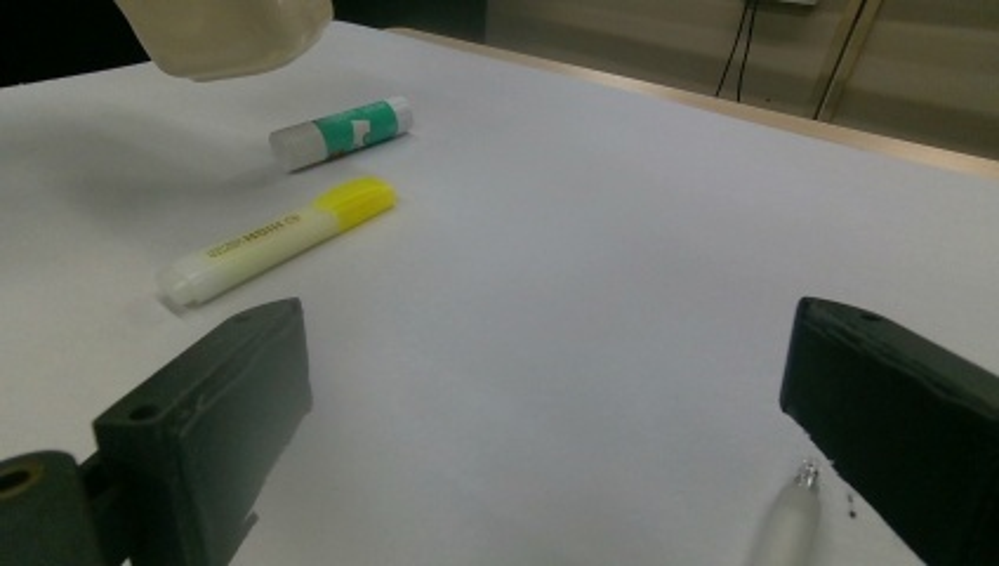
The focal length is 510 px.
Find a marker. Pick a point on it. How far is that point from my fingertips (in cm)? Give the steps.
Where the fingertips would meet: pixel (539, 312), depth ≈ 11.2 cm
Marker: pixel (279, 239), depth ≈ 24.1 cm
Forward = object depth − fingertip depth = 24.1 − 11.2 = 12.9 cm
Right of the fingertips ≈ -11.2 cm
Down from the fingertips ≈ -2.7 cm
Straight-line distance = √(forward² + right² + down²) = √(12.9² + (-11.2)² + (-2.7)²) = 17.3 cm
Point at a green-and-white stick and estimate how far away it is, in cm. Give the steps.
Position in the image: (342, 133)
Opposite edges: (274, 155), (408, 110)
Size in pixels = √((408 − 274)² + (155 − 110)²) = 141 px
Real size ≈ 9.6 cm
Depth = focal length × real size ÷ size in pixels = 510 × 9.6 ÷ 141 = 34.7 cm
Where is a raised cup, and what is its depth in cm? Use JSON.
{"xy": [222, 34], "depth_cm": 23.6}
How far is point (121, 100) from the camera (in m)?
0.421
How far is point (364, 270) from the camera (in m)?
0.243
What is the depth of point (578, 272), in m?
0.243
